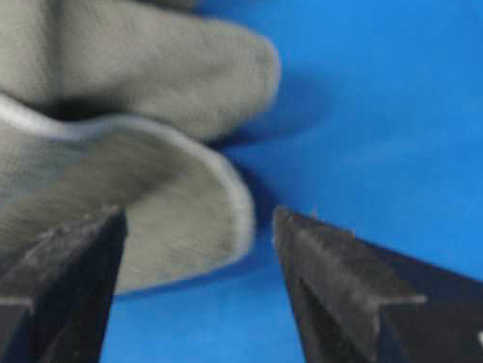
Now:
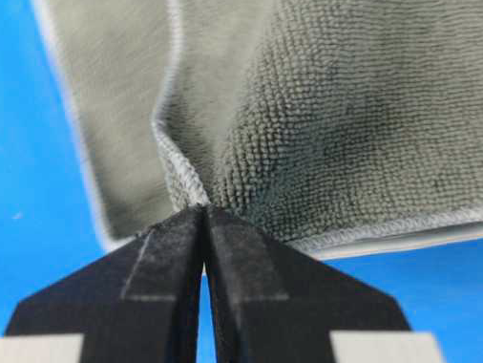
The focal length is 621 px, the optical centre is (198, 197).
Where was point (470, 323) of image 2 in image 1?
out of view
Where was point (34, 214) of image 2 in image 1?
out of view
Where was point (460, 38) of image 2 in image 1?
out of view
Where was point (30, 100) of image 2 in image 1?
out of view
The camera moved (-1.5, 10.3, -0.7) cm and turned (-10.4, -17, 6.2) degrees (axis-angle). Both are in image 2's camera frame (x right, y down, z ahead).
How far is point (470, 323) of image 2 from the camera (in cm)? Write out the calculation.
Match in image 1: out of view, so can't triangulate
Depth ≈ 22.4 cm
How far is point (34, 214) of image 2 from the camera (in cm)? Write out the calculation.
Match in image 1: out of view, so can't triangulate
Depth ≈ 28.1 cm
